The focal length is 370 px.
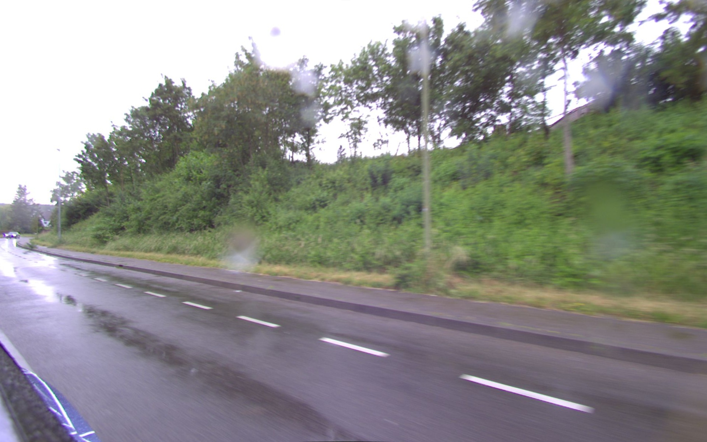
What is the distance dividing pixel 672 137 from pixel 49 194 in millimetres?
64254

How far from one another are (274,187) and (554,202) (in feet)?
40.2

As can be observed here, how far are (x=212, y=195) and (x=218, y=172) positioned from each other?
107 inches

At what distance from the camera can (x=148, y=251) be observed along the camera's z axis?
1880 centimetres

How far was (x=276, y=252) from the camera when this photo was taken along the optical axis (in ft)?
38.6

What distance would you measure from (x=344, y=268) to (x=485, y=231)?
373 cm

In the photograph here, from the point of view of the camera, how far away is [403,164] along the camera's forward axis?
14.5 metres

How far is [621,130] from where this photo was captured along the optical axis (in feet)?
37.4

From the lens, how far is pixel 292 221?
46.1 ft

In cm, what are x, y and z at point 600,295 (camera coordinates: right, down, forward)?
(419, 123, 611)

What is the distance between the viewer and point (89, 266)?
16031mm

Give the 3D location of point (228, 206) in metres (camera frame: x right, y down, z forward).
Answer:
(-6.19, -0.67, 19.08)

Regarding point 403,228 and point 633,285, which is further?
point 403,228

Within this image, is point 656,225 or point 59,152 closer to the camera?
point 656,225

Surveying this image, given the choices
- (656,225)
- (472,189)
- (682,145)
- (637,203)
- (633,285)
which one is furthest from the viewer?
(472,189)

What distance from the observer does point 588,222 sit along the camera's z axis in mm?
7433

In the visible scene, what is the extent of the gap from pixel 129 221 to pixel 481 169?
23.5 meters

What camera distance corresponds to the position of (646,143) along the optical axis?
29.2 feet

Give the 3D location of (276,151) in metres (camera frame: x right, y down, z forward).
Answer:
(-3.95, -3.64, 20.31)

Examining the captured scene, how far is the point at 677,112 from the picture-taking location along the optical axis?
37.9ft

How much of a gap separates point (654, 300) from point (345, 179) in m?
12.3

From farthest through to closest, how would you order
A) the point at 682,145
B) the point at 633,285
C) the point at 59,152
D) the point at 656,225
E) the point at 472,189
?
the point at 59,152 → the point at 472,189 → the point at 682,145 → the point at 656,225 → the point at 633,285

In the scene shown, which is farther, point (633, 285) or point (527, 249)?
point (527, 249)
